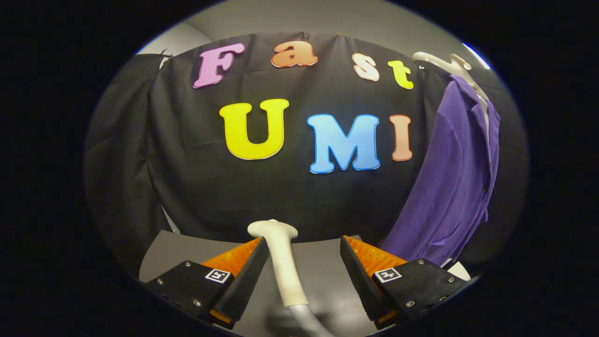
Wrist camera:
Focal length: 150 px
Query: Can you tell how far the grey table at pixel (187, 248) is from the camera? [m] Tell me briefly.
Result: I'd say 0.246m.
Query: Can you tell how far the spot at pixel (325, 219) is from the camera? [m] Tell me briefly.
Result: I'd say 0.791m.
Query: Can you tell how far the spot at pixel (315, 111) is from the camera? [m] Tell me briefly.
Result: I'd say 0.629m.
